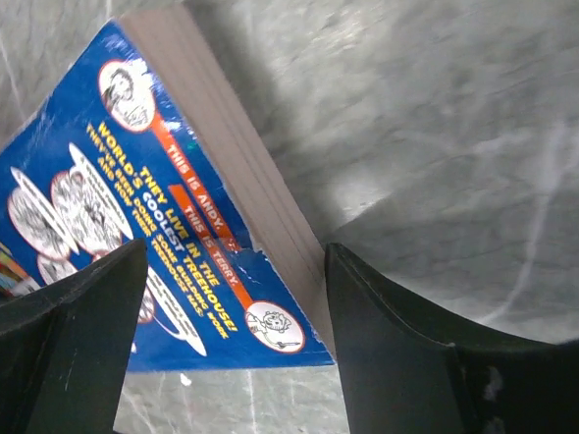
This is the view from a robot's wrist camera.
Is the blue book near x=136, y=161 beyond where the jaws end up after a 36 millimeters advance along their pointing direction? nope
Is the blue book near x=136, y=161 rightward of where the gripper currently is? nope
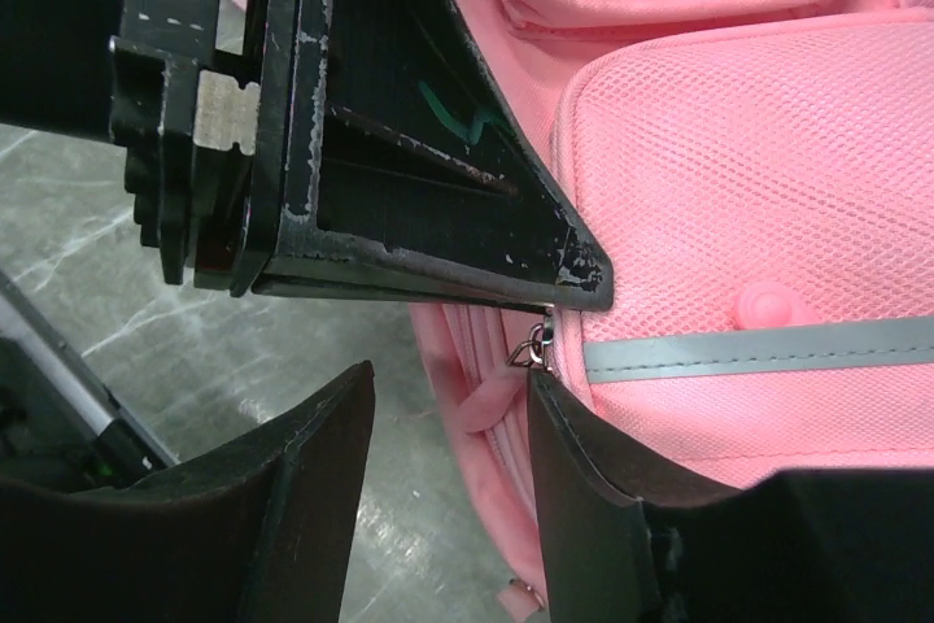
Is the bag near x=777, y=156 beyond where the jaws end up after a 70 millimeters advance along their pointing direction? nope
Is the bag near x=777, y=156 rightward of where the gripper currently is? yep
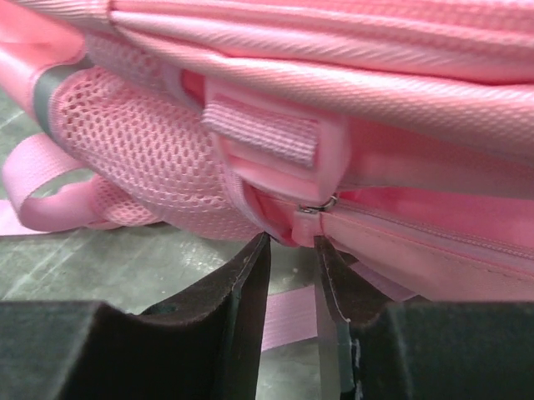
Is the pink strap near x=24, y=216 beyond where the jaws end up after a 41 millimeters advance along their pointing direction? nope
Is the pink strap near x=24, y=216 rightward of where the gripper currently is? nope
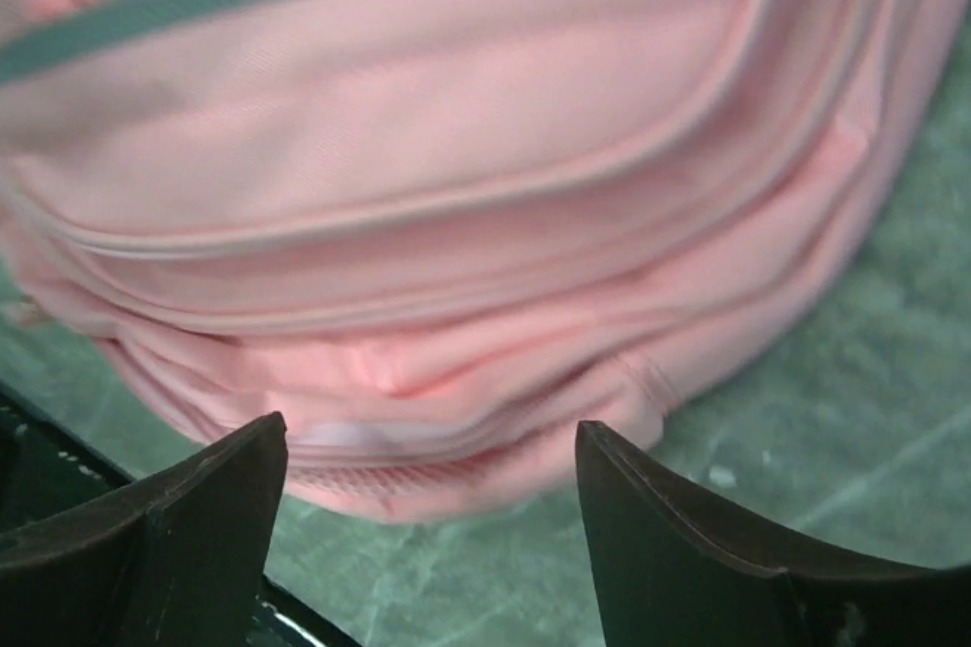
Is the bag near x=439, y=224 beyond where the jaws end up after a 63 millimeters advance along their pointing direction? nope
